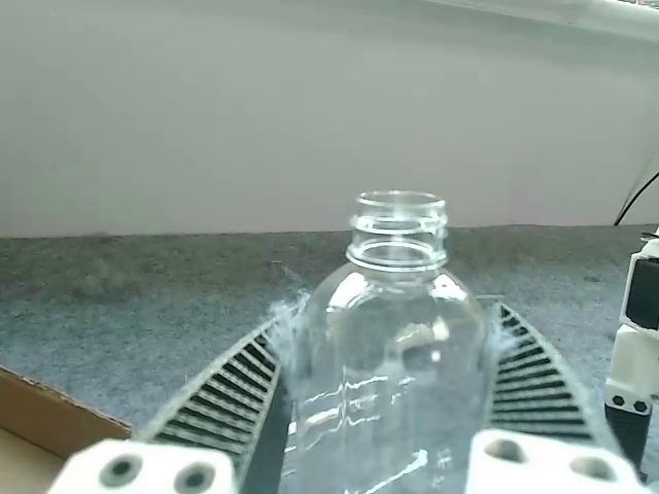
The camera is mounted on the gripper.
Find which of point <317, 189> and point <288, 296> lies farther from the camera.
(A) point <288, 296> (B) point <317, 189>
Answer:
(B)
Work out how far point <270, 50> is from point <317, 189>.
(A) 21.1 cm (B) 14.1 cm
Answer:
(B)
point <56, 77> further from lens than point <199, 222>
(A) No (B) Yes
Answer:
(A)
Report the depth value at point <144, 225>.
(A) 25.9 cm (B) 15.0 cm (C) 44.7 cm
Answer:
(C)
